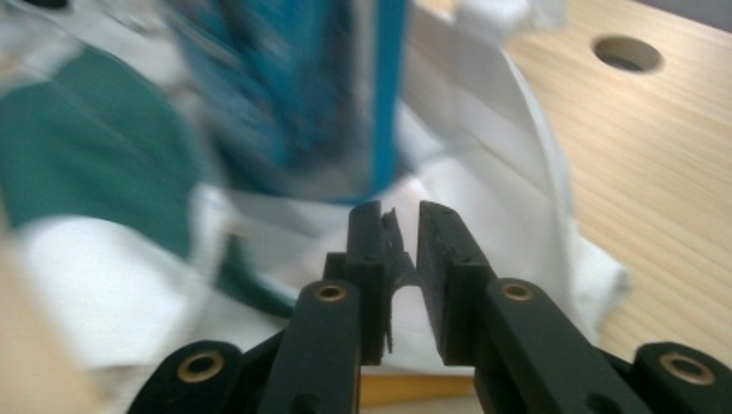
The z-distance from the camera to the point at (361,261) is 77 mm.
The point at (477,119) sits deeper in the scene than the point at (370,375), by 76 mm.
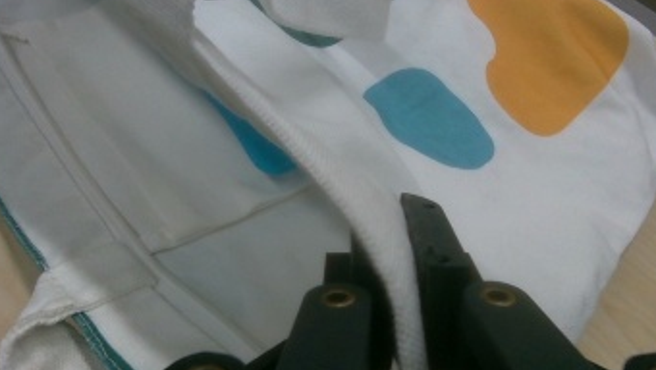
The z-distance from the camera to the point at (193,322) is 159 mm.
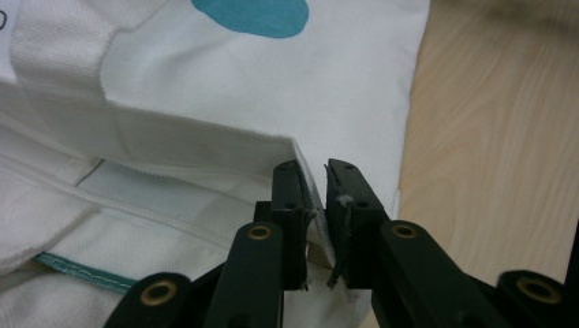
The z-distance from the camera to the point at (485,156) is 167 mm.
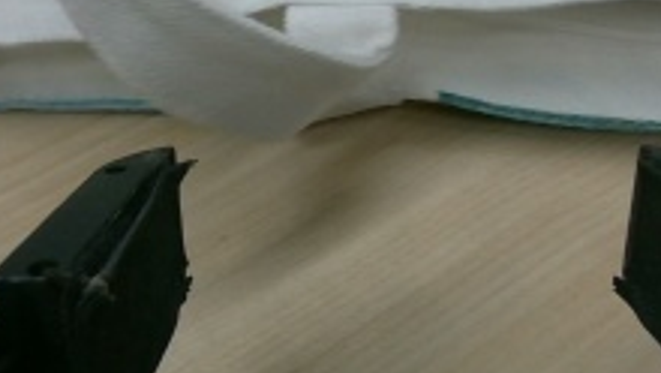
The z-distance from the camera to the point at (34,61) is 169 mm.
